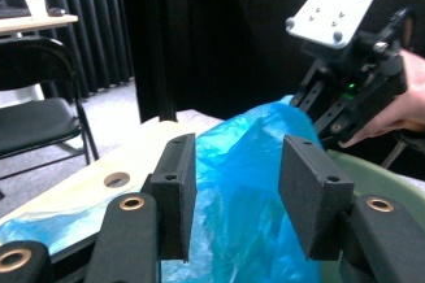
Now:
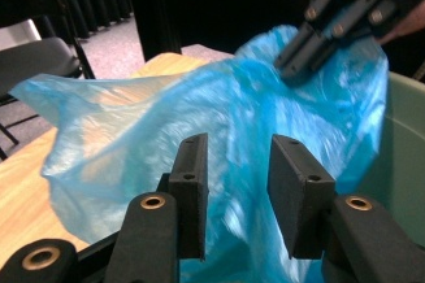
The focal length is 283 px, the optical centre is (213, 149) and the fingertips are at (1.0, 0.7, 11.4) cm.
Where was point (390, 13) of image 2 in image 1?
[346, 126]
